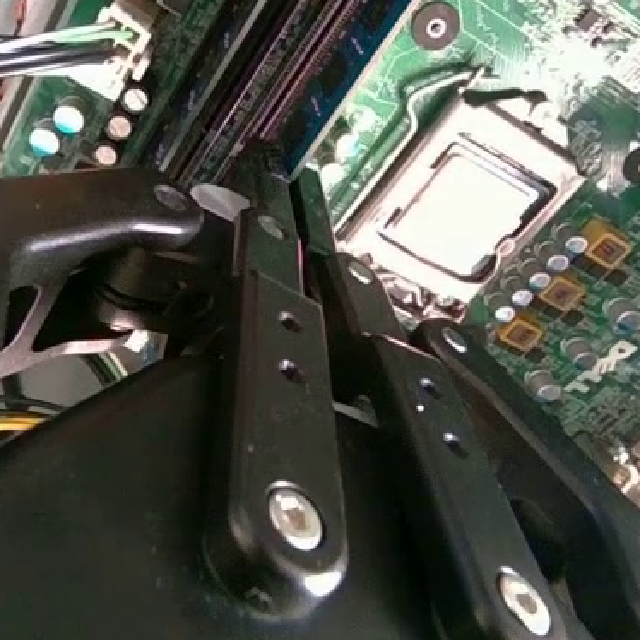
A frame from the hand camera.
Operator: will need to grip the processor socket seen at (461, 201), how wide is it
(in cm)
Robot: Approximately 5.5 centimeters
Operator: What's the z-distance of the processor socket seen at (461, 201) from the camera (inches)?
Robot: Approximately 7.4 inches
